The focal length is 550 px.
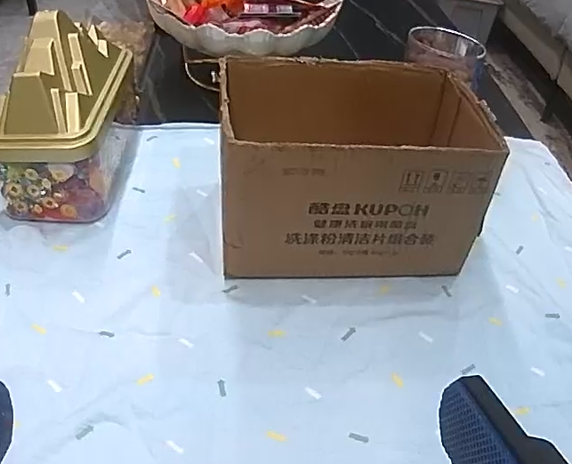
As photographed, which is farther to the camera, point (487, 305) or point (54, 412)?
point (487, 305)

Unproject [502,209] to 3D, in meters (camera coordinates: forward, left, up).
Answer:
(0.601, -0.252, 0.026)

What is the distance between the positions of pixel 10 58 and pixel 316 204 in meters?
1.657

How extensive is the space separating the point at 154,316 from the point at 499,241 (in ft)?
1.198

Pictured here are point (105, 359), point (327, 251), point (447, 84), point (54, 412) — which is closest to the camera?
point (54, 412)

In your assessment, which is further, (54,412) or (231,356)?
(231,356)

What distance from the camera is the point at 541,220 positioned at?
59.4 centimetres

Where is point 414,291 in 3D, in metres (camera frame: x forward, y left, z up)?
(0.503, -0.121, -0.055)

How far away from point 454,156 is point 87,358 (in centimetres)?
33.6

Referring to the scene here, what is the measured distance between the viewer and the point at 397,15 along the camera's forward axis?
1026mm

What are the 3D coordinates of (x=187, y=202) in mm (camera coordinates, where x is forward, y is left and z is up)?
(567, 103, 31)

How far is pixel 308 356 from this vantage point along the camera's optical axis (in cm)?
44.3

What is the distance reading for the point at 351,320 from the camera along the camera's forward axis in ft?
1.556

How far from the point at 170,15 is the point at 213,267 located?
0.366 metres

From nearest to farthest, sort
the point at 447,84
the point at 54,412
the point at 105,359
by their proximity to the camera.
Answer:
1. the point at 54,412
2. the point at 105,359
3. the point at 447,84

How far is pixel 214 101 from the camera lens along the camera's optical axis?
72.4cm

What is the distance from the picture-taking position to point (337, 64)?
50.8 cm

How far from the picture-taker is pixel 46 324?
437 mm

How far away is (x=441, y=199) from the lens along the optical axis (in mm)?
444

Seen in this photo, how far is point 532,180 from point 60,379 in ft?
1.910

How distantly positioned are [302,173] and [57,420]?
0.875 feet

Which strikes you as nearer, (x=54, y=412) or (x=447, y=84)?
(x=54, y=412)

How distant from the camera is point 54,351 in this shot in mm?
419
